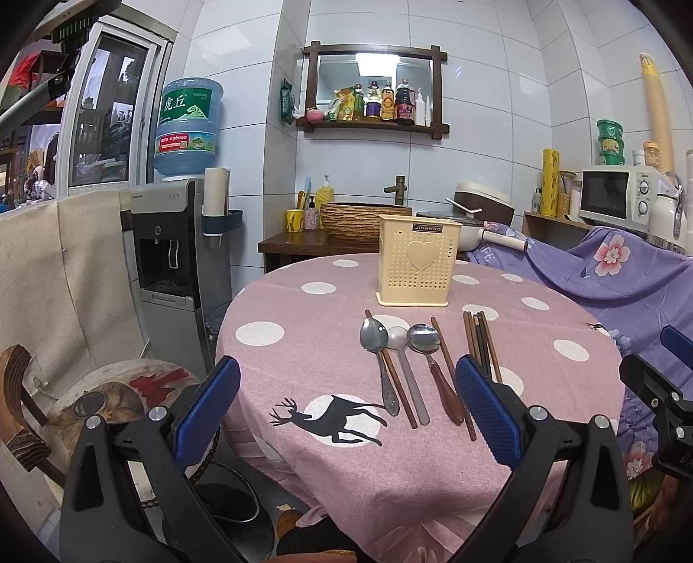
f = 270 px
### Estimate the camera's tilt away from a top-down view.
71°

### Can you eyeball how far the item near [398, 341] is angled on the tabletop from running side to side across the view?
88°

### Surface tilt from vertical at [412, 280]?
3°

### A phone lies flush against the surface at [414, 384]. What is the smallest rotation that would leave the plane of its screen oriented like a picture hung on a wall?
90°

